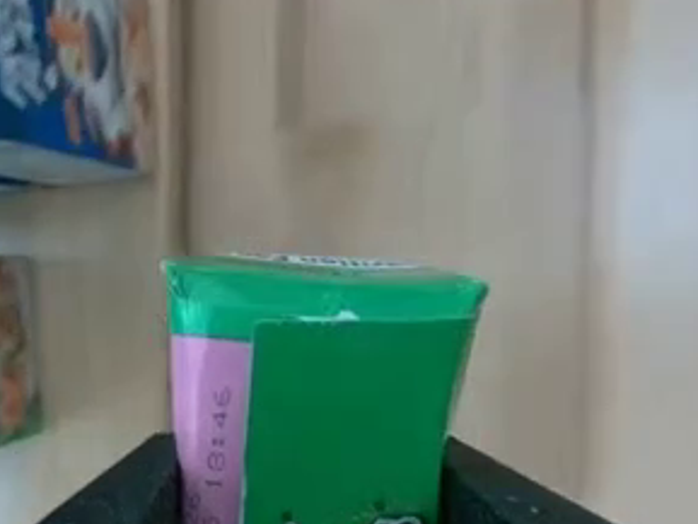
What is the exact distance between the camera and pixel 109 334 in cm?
29.5

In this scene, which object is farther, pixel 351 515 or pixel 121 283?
pixel 121 283

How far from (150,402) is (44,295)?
0.203 feet

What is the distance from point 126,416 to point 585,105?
0.209 m

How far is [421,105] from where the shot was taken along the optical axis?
320 millimetres

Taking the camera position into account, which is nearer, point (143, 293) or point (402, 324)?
point (402, 324)

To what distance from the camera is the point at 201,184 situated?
33.6 cm

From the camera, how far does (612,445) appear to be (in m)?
0.305

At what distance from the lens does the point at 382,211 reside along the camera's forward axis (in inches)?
12.69

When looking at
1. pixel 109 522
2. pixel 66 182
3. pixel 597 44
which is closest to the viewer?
pixel 109 522

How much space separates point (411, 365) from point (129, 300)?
22.7 centimetres

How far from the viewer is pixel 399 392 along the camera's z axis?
3.41 inches

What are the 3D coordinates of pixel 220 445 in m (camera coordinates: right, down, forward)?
(-0.014, 0.020, 0.085)

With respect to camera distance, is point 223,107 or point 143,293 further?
point 223,107

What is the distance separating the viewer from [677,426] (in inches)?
11.86

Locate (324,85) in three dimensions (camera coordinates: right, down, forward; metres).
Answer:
(-0.011, -0.071, 0.327)

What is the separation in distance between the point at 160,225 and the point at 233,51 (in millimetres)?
88

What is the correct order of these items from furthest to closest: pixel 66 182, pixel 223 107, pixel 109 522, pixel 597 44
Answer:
pixel 223 107
pixel 597 44
pixel 66 182
pixel 109 522

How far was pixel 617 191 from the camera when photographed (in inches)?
12.08

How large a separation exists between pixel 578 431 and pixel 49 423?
0.678 ft

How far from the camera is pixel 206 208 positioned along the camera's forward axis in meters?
0.335

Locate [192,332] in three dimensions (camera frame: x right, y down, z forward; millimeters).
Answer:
(-17, 8, 85)

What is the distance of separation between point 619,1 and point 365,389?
264 millimetres
